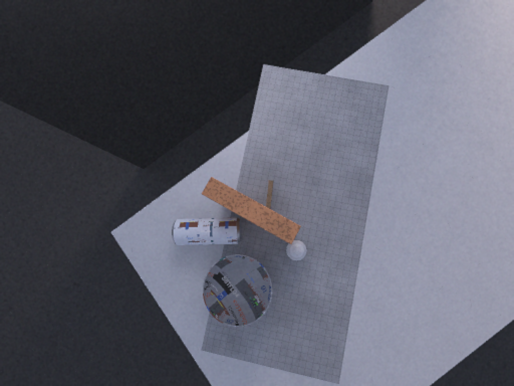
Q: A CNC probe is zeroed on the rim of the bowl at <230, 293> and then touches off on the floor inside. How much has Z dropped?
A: roughly 1.6 in
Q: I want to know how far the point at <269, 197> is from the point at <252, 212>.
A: roughly 7.4 in
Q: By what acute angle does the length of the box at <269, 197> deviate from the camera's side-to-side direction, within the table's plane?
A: roughly 84 deg
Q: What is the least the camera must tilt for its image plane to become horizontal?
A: roughly 8 deg
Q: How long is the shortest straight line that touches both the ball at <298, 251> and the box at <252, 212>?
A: roughly 0.3 in
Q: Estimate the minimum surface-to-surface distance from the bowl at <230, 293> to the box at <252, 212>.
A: roughly 2.4 in
